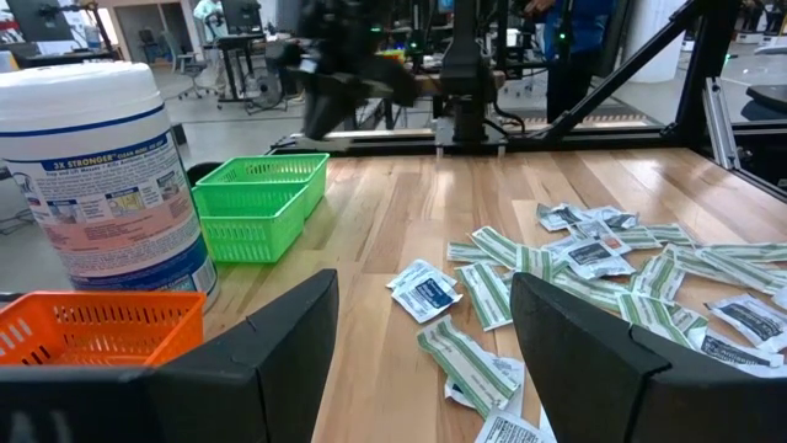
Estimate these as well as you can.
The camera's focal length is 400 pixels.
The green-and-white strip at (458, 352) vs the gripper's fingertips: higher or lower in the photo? Lower.
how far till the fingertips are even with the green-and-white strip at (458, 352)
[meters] 0.156 m.
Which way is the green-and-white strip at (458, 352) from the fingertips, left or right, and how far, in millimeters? Right: 36 mm.
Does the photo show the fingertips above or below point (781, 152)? Below.
